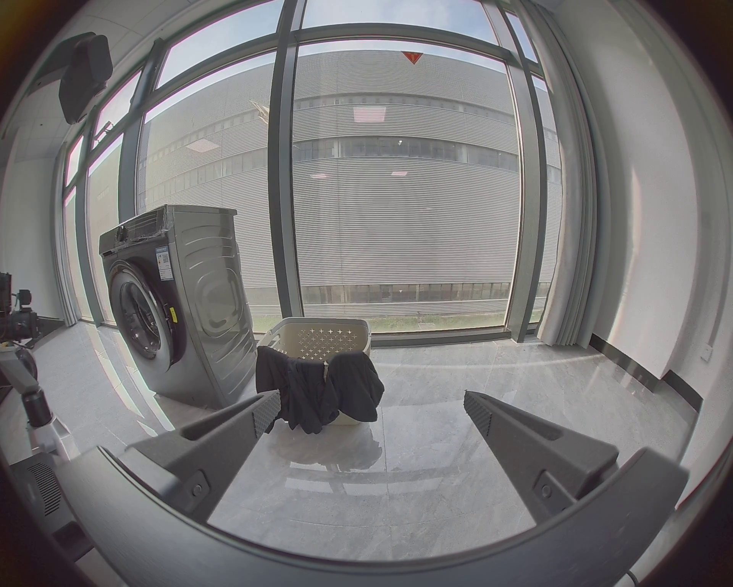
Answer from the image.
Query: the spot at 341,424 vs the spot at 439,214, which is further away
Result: spot at 439,214
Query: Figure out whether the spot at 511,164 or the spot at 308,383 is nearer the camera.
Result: spot at 308,383
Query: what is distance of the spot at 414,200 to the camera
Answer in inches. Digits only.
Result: 39.8
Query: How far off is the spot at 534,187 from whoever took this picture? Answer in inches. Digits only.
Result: 33.9
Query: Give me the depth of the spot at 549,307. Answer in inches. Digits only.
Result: 38.8
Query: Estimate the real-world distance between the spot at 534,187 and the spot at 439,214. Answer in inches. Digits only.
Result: 24.7
